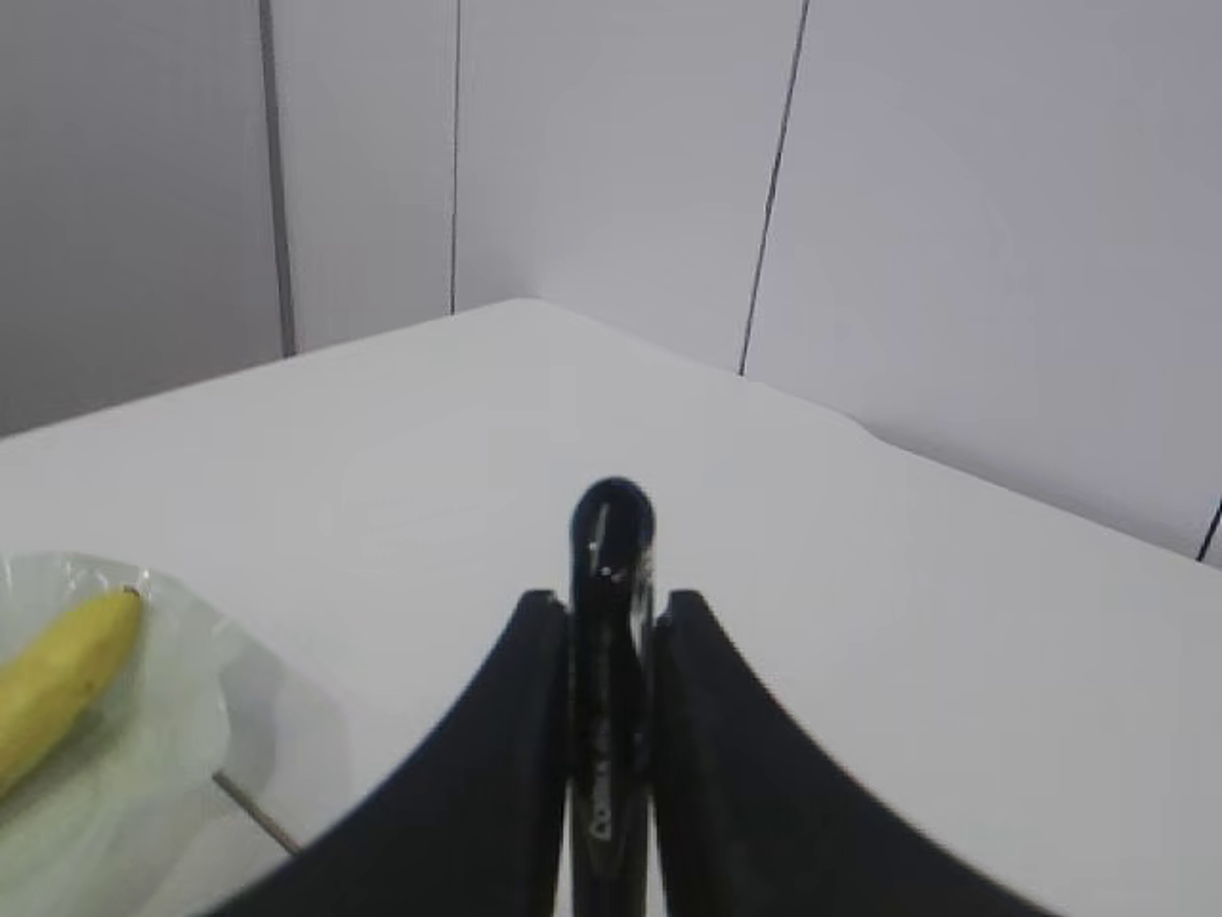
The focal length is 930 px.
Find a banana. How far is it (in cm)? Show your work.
Pixel: (62, 673)
Endpoints: (24, 650), (84, 709)
Apparent span = sqrt((84 - 24)^2 + (709 - 650)^2) = 84 px
Actual span: about 3.9 cm
Depth = focal length * actual span / apparent span = 930 * 3.9 / 84 = 43.2 cm
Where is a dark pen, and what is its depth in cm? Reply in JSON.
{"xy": [613, 520], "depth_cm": 10.4}
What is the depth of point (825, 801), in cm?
7.3
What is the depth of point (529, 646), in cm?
9.9
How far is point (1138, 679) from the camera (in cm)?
56.5
